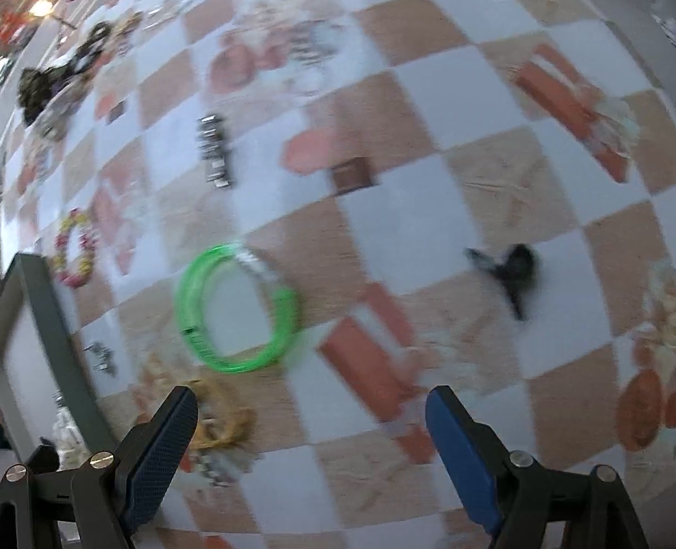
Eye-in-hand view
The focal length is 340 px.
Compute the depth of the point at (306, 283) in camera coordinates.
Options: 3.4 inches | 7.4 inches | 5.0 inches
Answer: 7.4 inches
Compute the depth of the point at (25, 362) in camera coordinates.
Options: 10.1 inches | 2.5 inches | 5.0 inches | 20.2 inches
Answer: 10.1 inches
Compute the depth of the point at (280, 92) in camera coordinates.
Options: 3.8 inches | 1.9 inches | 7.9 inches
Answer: 7.9 inches
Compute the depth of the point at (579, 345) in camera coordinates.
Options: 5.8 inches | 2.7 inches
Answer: 5.8 inches
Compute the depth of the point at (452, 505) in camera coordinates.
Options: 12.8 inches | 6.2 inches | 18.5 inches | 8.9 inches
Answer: 6.2 inches
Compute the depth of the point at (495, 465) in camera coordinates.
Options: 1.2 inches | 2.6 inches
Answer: 2.6 inches
